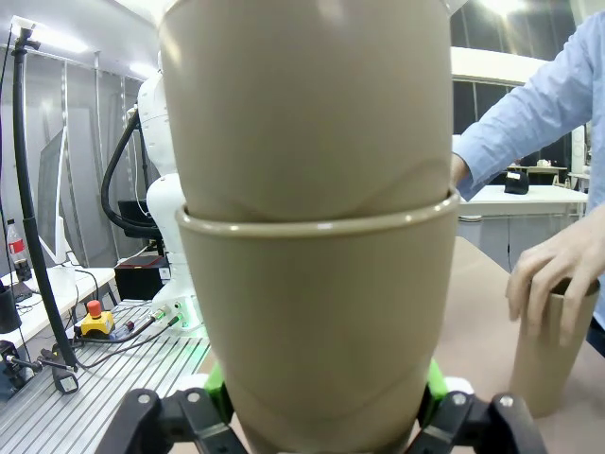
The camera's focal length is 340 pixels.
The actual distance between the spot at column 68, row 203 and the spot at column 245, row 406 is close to 4.1 meters.
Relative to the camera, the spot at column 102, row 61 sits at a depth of 3.4 meters.
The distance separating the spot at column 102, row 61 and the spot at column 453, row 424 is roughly 4.8 meters.
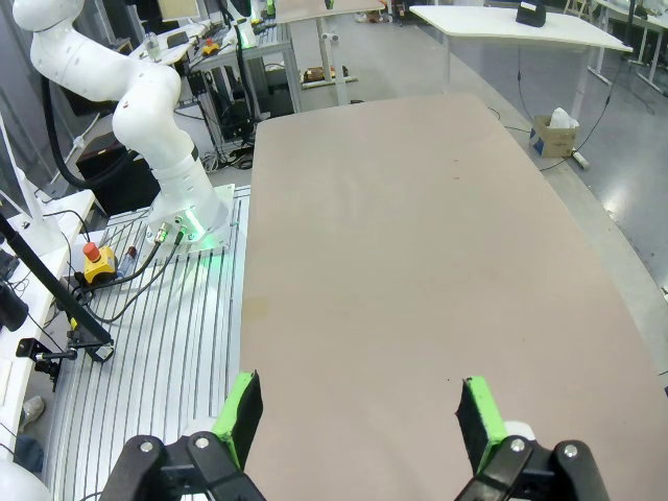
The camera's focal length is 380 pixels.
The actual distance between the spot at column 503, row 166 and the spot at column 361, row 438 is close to 0.6 meters.
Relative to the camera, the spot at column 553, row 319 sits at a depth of 0.5 meters.
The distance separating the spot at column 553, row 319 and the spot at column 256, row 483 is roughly 0.5 meters.
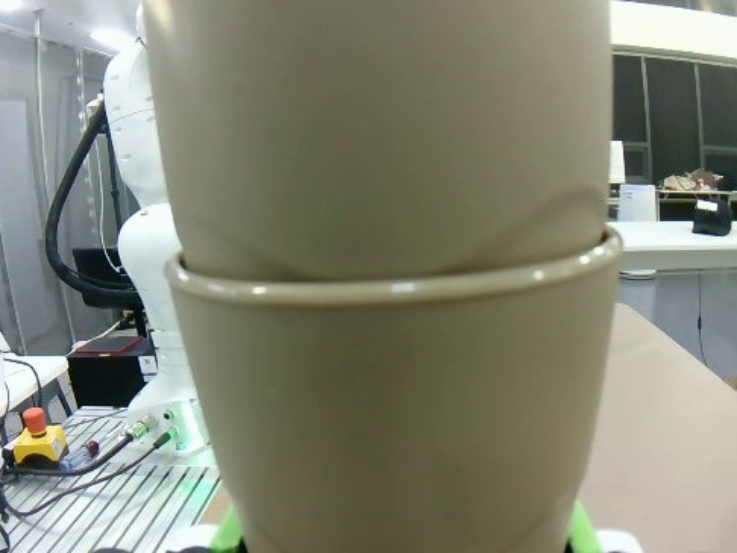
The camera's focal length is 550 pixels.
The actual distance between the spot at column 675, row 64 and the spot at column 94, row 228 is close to 6.2 meters.
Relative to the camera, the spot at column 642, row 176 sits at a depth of 5.5 meters.
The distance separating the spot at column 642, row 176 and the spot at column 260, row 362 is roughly 6.4 meters.
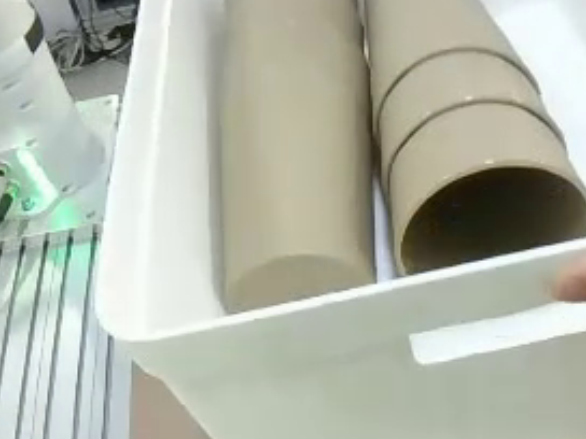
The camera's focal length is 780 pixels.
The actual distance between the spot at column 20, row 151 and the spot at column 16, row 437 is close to 0.3 meters.
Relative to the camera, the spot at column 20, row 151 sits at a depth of 0.8 meters.
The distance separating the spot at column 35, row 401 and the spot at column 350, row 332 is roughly 0.6 meters.
